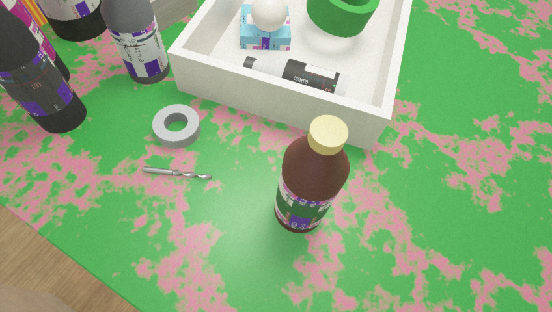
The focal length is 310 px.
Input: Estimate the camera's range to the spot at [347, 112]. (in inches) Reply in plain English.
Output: The camera's distance to the spot at [347, 112] comes out to 15.5 inches.
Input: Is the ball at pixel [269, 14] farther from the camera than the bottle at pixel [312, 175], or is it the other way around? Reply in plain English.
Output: Comparing the ball at pixel [269, 14] with the bottle at pixel [312, 175], the object at greater depth is the ball.
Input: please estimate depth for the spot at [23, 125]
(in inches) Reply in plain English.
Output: The spot at [23, 125] is at a depth of 16.8 inches.
